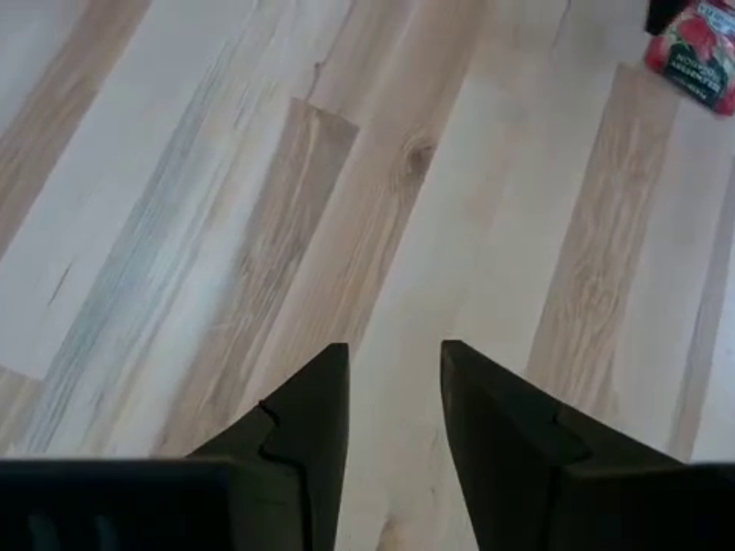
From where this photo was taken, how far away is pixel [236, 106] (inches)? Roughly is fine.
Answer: 10in
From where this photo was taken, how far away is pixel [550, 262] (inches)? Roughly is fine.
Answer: 11in
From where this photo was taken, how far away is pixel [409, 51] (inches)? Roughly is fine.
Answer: 11in
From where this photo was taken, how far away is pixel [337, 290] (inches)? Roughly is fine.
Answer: 10in
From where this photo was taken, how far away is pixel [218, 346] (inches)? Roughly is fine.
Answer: 9in
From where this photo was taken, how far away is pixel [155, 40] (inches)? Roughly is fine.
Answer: 10in
